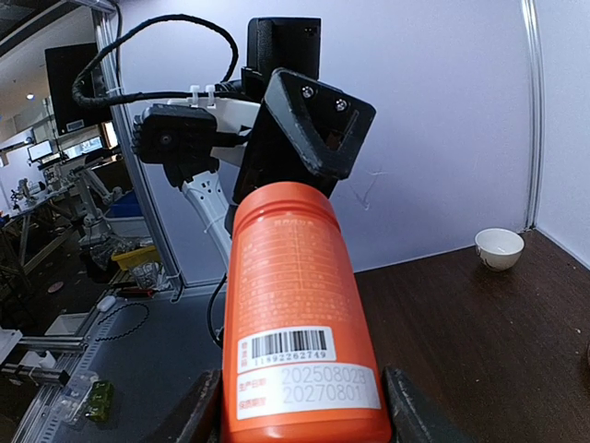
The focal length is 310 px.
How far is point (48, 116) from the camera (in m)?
3.24
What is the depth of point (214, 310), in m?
0.68
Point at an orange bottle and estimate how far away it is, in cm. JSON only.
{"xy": [301, 383], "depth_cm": 7.1}
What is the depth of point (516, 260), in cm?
56.9
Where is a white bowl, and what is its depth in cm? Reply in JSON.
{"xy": [494, 239], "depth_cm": 63.9}
